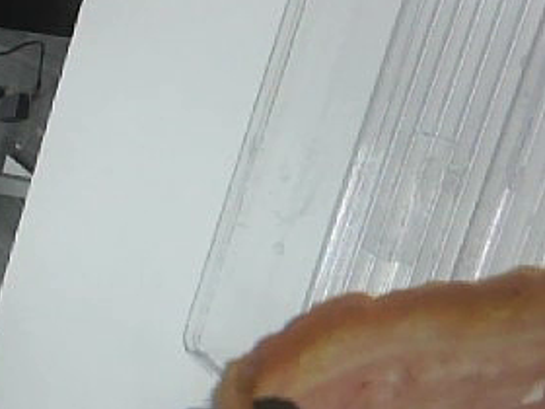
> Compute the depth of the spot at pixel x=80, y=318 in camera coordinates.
56.9 centimetres
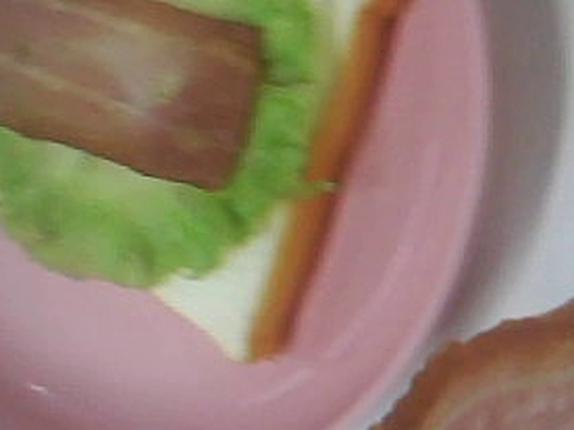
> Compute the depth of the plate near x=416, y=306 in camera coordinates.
23.9 centimetres
